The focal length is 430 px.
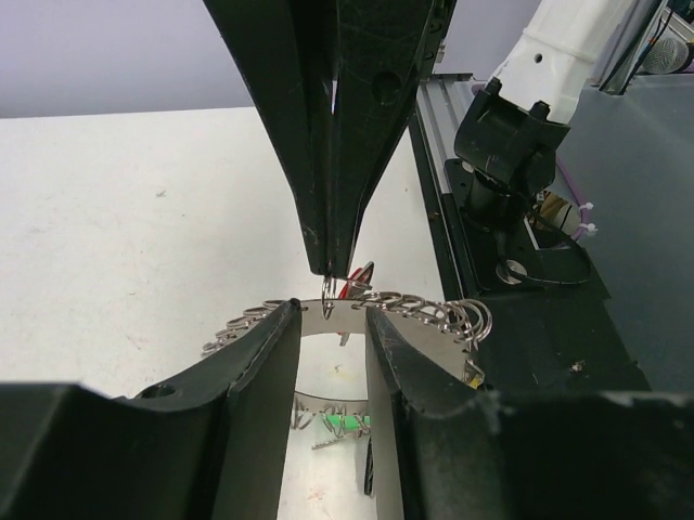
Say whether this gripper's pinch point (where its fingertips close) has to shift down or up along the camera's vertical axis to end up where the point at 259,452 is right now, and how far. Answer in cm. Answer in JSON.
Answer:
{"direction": "down", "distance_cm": 2.0}

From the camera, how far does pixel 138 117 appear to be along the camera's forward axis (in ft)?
2.04

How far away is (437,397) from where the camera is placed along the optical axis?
0.07 m

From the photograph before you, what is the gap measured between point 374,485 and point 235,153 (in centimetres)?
54.0

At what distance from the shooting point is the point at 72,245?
18.57 inches

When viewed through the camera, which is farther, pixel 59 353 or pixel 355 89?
pixel 59 353

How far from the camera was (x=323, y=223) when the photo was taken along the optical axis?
151 millimetres

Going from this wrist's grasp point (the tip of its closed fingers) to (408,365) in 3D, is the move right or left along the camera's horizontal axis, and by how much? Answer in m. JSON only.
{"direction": "right", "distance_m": 0.019}

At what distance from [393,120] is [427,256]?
1.120ft

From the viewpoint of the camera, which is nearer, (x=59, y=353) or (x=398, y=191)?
(x=59, y=353)

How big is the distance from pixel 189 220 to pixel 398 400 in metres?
0.47

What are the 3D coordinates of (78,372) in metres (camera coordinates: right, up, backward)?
(-0.239, -0.096, -0.378)

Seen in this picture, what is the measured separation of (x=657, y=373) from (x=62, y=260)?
59.4 cm

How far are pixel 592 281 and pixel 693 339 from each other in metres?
0.10

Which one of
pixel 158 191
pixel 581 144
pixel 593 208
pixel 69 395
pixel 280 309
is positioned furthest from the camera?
pixel 581 144

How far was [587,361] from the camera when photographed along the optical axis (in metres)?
0.37

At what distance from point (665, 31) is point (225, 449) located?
0.83m

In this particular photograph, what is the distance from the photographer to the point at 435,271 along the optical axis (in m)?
0.44

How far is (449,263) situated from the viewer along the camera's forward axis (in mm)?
448

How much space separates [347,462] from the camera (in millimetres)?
328

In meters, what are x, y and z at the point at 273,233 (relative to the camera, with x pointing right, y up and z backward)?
(-0.079, 0.035, -0.475)

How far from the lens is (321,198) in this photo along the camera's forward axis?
5.63 inches

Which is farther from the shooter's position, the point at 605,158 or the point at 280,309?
the point at 605,158

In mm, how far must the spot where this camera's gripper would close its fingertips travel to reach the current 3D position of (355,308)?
25

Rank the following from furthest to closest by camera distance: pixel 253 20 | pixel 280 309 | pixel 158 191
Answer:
1. pixel 158 191
2. pixel 280 309
3. pixel 253 20

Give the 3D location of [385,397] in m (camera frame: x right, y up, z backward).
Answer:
(0.007, -0.023, -0.074)

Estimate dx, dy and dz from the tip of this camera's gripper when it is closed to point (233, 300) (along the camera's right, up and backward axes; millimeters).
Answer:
(-105, -18, -273)
